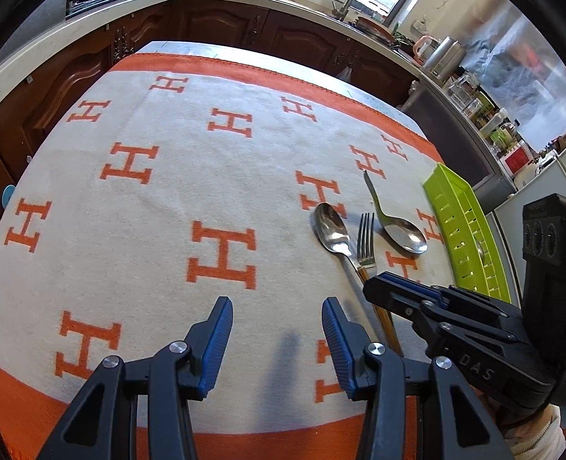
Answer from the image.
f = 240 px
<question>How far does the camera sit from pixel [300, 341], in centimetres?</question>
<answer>~14.4 centimetres.</answer>
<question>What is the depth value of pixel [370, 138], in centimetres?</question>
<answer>~32.1 centimetres.</answer>
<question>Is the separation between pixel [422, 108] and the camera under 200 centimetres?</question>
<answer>Yes.</answer>
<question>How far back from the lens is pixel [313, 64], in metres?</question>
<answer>~0.805 metres.</answer>
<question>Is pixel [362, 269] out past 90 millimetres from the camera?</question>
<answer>Yes.</answer>
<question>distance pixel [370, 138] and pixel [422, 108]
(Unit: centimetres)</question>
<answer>~81.5 centimetres.</answer>
